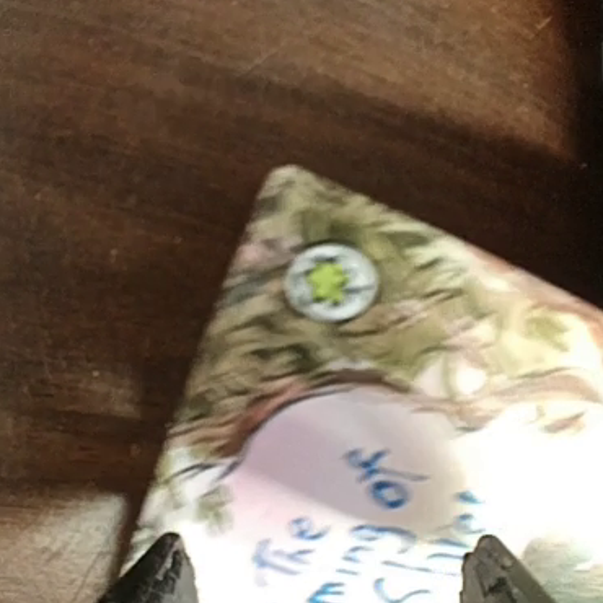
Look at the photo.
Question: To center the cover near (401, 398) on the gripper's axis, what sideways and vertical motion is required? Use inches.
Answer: 0.5 inches right, then 1.2 inches up

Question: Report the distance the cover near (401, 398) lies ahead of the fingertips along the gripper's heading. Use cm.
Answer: 1.2 centimetres

